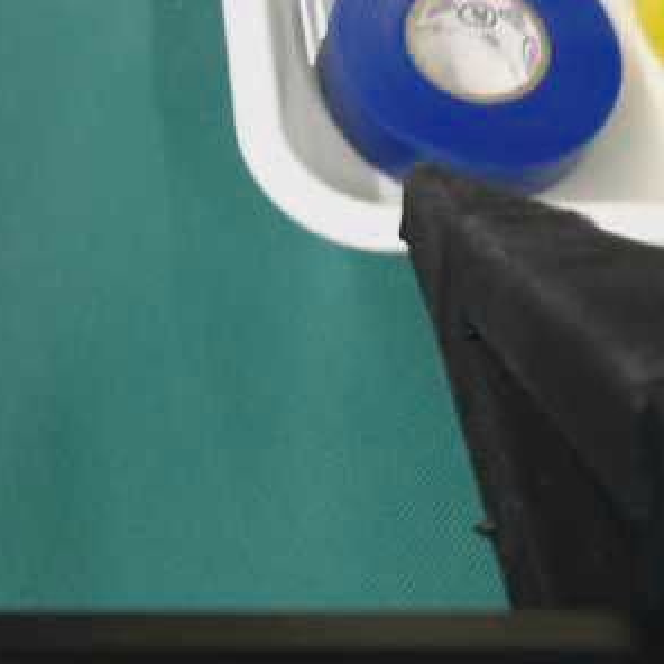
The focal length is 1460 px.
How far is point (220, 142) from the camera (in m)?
0.365
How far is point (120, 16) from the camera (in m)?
0.382
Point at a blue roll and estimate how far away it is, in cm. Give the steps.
Pixel: (467, 52)
Opposite edges: (326, 39), (621, 70)
Span in pixels = sqrt((621 - 326)^2 + (70 - 39)^2) = 297 px
Actual span ≈ 7.5 cm
Depth = focal length * actual span / span in pixels = 1460 * 7.5 / 297 = 36.9 cm
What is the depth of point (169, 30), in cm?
38.1
